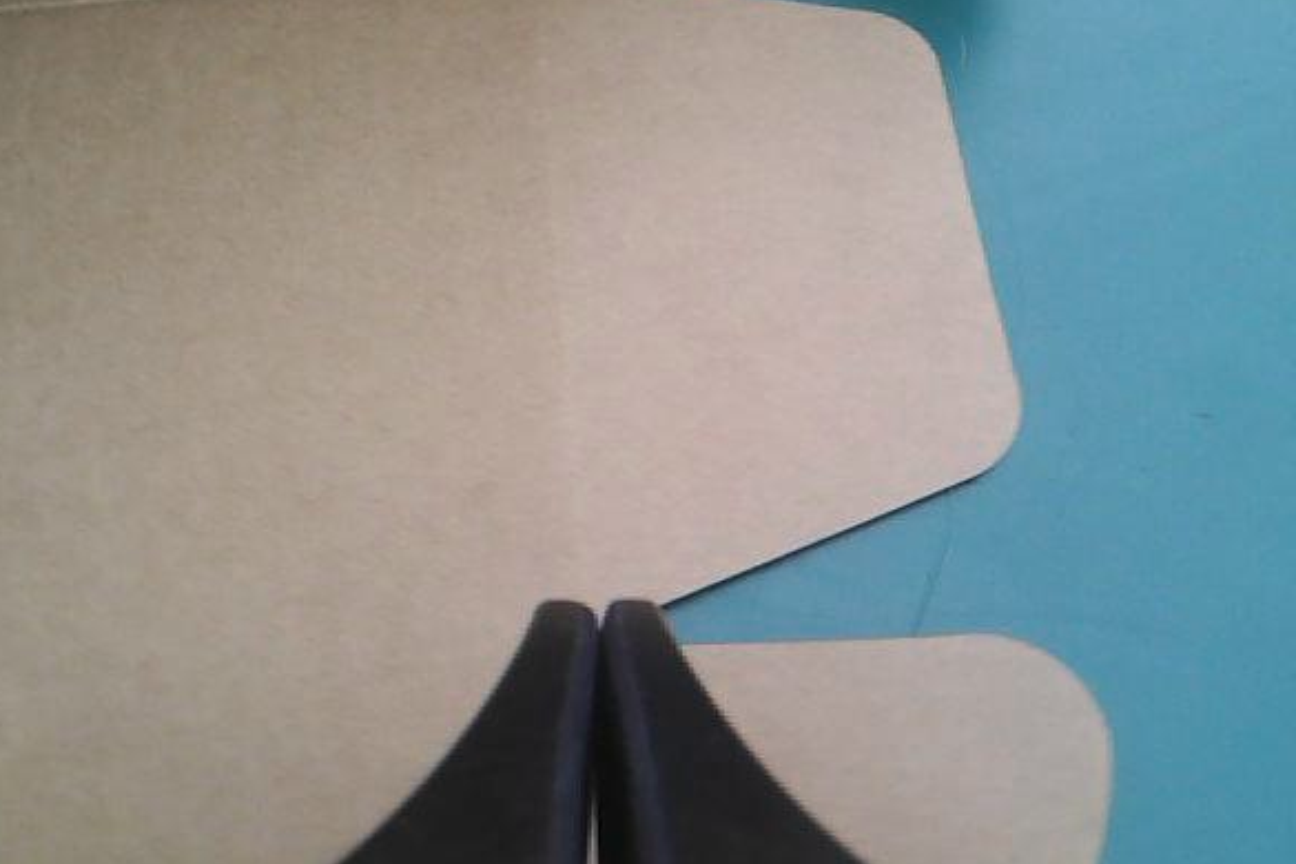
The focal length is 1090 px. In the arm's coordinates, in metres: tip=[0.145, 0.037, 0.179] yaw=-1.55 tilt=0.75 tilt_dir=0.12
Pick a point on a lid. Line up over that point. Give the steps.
Lid: at (322, 309)
Where the gripper would land: (629, 745)
Error right in the picture ≈ -0.068 m
Error up in the picture ≈ 0.091 m
Picture right, in the arm's axes = (cos(yaw), sin(yaw)) = (cos(-1.55), sin(-1.55)) = (0.021, -1.000)
Picture up, in the arm's axes = (-sin(yaw), cos(yaw)) = (1.000, 0.021)
Move = error right × picture right + error up × picture up = -0.068 × (0.021, -1.000) + 0.091 × (1.000, 0.021) = (0.090, 0.070) m
New position = tip + move = (0.145, 0.037) + (0.090, 0.070) = (0.235, 0.107) m
Length of the move = √(0.090² + 0.070²) = 0.114 m
Lined up before moving (within 0.02 m)? 0.114 ≥ 0.02, so no
